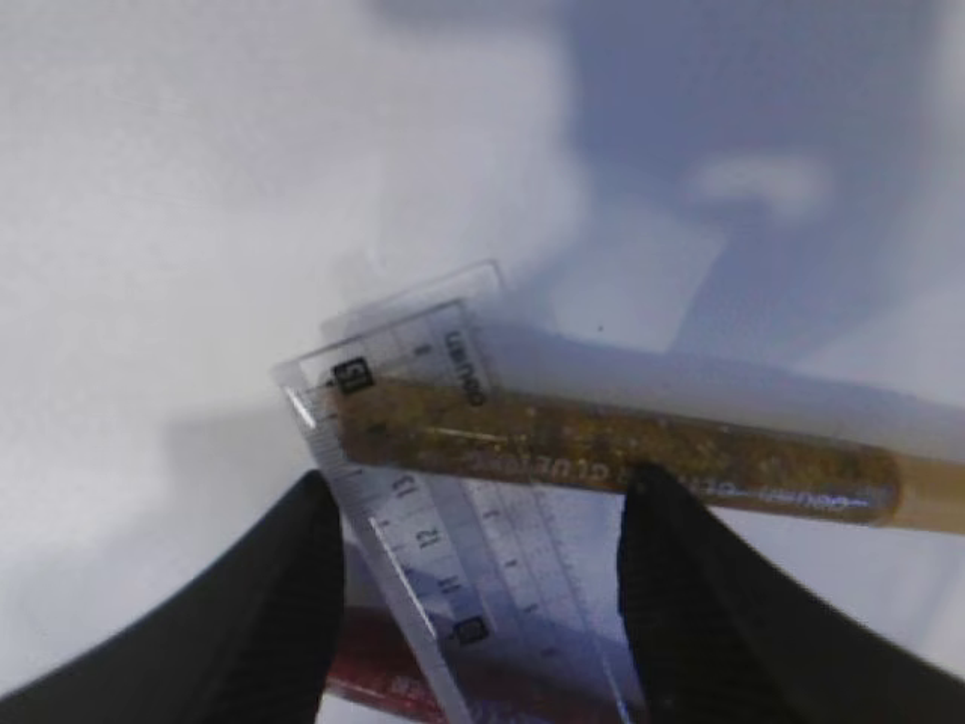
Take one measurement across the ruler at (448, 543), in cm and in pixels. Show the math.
Real size ≈ 3.3 cm
Edges: (374, 574), (547, 504)
Size in the image = √((547 - 374)² + (574 - 504)²) = 187 px
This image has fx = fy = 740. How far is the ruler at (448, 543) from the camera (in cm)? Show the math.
Depth = focal length · real size / size in the image = 740 · 3.3 / 187 = 13.1 cm
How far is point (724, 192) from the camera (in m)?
0.123
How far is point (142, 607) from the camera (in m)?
0.135
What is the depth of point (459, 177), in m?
0.117
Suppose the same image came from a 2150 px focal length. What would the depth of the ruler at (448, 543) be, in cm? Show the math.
Depth = focal length · real size / size in the image = 2150 · 3.3 / 187 = 37.9 cm
